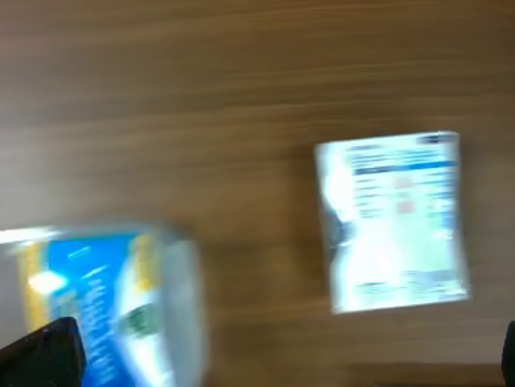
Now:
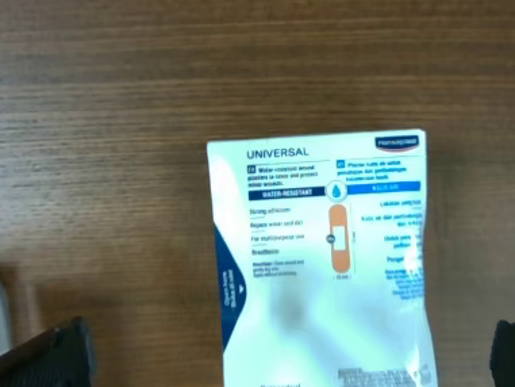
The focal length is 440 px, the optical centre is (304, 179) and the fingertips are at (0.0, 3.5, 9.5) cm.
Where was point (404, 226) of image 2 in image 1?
[441, 187]
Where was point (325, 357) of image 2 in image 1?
[395, 265]
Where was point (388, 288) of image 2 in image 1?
[434, 223]
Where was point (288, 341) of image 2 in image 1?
[375, 255]
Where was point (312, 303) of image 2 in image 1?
[389, 233]
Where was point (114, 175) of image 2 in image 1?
[251, 165]
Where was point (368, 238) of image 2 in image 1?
[419, 194]
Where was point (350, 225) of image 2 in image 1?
[410, 187]
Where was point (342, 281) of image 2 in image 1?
[406, 219]
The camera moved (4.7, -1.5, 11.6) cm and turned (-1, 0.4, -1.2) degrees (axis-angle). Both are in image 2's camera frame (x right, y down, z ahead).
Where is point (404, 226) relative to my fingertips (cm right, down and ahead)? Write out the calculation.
Match in image 1: (441, 187)
Lens distortion: small
Corrected for the turn = (441, 187) rotated by (1, -0.4, 1.2) degrees = (437, 182)
Disparity in y = 182 - 226 = -44 px
Pixels from centre = 182 - 179 = 3 px
Depth = (focal length * move down - pixels from centre * move ahead) / disparity = (440 * (-1.5) - 3 * 11.6) / (-44) = (-660 - 34.8) / (-44) = -694.8 / (-44) = 15.8 cm
Right of the camera = (x - centre x) * depth / focal length = (404 - 304) * 15.8 / 440 = 3.6 cm
Down from the camera = (y - centre y) * depth / focal length = (226 - 179) * 15.8 / 440 = 1.7 cm
Offset = (right, down, depth) - fingertips = (3.6, 1.7, 15.8) - (0.0, 3.5, 9.5) = (3.6, -1.8, 6.3) cm
Would closing now pinch that exact spot? no
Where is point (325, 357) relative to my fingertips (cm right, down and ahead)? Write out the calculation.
Match in image 1: (395, 265)
Lens distortion: small
Corrected for the turn = (395, 265) rotated by (1, -0.4, 1.2) degrees = (390, 259)
Disparity in y = 259 - 357 = -98 px
Pixels from centre = 259 - 179 = 80 px
Depth = (focal length * move down - pixels from centre * move ahead) / disparity = (440 * (-1.5) - 80 * 11.6) / (-98) = (-660 - 928) / (-98) = -1588 / (-98) = 16.2 cm
Right of the camera = (x - centre x) * depth / focal length = (325 - 304) * 16.2 / 440 = 0.8 cm
Down from the camera = (y - centre y) * depth / focal length = (357 - 179) * 16.2 / 440 = 6.6 cm
Offset = (right, down, depth) - fingertips = (0.8, 6.6, 16.2) - (0.0, 3.5, 9.5) = (0.8, 3.1, 6.7) cm
Would closing now pinch that exact spot? no
